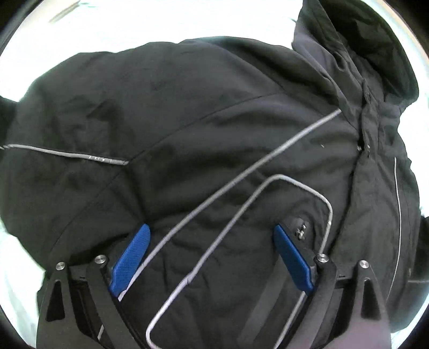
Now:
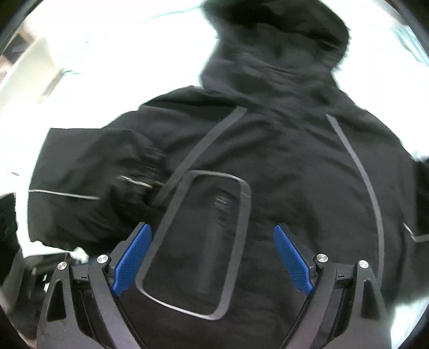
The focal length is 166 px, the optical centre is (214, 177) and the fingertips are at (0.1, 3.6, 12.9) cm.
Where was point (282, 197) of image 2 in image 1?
[357, 232]
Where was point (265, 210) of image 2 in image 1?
[342, 244]
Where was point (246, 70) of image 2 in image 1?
[349, 72]
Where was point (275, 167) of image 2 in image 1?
[359, 196]
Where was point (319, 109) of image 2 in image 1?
[389, 147]
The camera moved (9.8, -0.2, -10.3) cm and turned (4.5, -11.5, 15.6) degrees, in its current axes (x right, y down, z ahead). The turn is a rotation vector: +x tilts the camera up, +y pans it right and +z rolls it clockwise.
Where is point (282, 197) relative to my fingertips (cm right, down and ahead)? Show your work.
Same point in image 1: (357, 232)
Lens distortion: too large to triangulate
Depth by eye ≈ 16.2 cm
Right of the camera ≈ 7.1 cm
Down from the camera ≈ 2.2 cm
From the fingertips = (right, down, depth) - fingertips = (7.1, 2.2, 16.2) - (0.1, 3.6, 12.9) = (7.0, -1.4, 3.3) cm
Would closing now pinch that exact spot? no
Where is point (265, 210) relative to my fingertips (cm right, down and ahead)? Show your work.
Same point in image 1: (342, 244)
Lens distortion: too large to triangulate
Depth by eye ≈ 16.3 cm
Right of the camera ≈ 5.2 cm
Down from the camera ≈ 3.5 cm
From the fingertips = (right, down, depth) - fingertips = (5.2, 3.5, 16.3) - (0.1, 3.6, 12.9) = (5.1, -0.1, 3.4) cm
Would closing now pinch that exact spot? no
